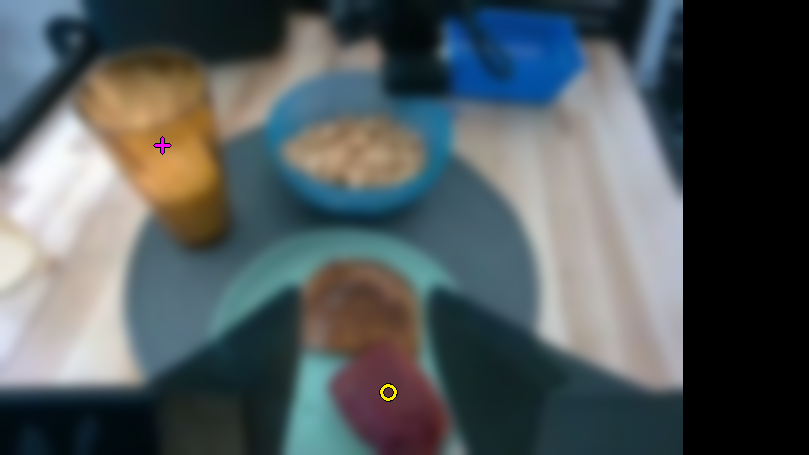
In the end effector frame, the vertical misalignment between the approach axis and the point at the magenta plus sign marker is 1.7 centimeters up.
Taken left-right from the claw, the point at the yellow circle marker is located 2.8 centimeters right.
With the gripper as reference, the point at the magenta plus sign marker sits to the left.
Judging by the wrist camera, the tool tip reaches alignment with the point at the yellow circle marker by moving down.
